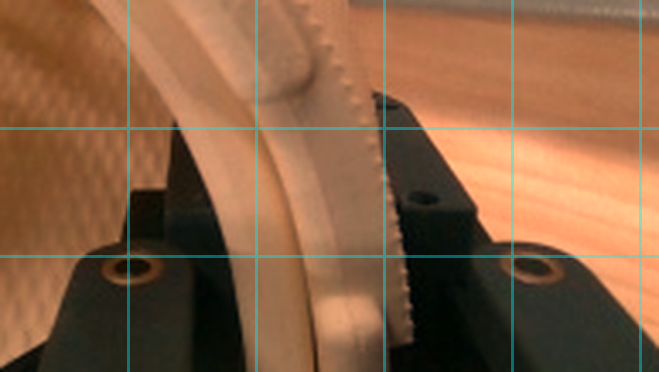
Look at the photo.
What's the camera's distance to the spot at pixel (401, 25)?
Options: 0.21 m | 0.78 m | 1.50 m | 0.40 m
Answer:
0.40 m
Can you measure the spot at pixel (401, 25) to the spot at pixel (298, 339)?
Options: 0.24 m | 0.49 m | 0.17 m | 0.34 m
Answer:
0.34 m
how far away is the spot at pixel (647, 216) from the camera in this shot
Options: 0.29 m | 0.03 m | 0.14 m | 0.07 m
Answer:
0.29 m
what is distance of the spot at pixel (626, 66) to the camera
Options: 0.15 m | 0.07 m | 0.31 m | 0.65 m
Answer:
0.31 m
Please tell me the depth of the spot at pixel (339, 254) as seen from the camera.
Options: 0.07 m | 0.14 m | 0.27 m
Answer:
0.07 m
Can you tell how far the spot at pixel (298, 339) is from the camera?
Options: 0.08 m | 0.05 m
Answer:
0.08 m
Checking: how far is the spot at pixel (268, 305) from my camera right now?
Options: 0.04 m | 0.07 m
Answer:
0.07 m
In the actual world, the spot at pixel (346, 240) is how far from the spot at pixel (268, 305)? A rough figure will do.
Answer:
0.01 m
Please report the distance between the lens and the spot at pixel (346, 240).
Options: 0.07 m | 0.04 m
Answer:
0.07 m
